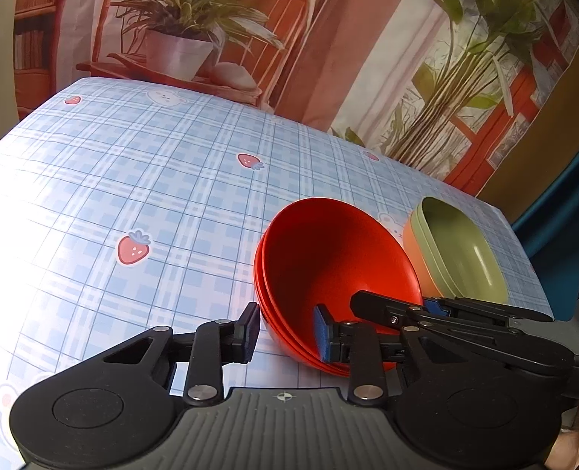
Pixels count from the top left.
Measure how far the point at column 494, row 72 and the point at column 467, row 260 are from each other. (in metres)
0.361 metres.

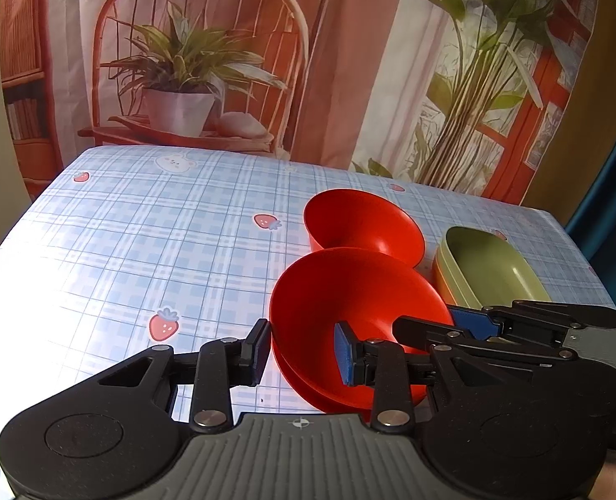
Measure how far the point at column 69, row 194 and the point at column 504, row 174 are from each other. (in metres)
0.694 metres.

